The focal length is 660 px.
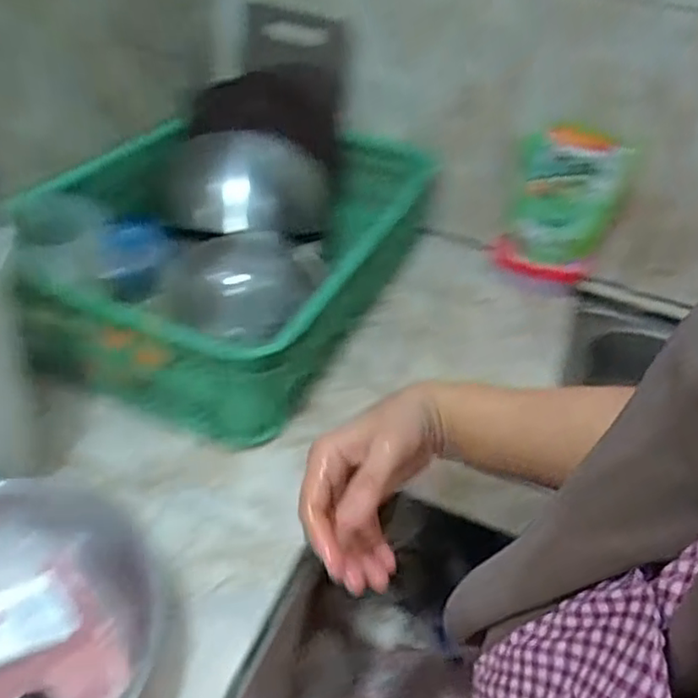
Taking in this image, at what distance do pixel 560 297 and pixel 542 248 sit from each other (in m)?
0.081

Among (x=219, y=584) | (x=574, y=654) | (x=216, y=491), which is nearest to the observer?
(x=574, y=654)

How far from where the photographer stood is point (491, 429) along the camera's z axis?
1.495 feet

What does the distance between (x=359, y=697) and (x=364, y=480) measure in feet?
3.474

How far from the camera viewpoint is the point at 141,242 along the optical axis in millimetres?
729

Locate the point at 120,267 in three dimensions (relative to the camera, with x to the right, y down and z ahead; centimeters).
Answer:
(-25.7, -9.2, 74.3)

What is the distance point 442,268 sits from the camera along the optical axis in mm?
1001

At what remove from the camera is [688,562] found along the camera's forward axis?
20.6 cm

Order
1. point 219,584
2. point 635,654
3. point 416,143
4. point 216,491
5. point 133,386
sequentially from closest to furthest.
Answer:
point 635,654 < point 219,584 < point 216,491 < point 133,386 < point 416,143

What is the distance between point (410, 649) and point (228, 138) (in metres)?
1.079

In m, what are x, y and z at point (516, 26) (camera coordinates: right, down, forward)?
(0.231, -0.444, 0.909)

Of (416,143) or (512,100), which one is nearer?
(512,100)

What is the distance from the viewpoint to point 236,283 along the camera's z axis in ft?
2.815

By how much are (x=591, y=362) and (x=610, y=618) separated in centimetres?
75.6

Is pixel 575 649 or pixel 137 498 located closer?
pixel 575 649

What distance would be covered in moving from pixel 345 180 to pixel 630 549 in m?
0.918

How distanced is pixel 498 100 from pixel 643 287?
0.361 meters

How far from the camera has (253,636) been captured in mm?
558

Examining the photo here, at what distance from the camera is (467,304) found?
974 millimetres

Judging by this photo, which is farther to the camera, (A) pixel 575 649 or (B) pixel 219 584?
(B) pixel 219 584

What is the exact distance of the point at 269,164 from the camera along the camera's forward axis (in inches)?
36.18

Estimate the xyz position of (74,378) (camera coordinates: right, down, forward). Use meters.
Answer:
(-0.310, 0.034, 0.746)

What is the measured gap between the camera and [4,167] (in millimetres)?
1180
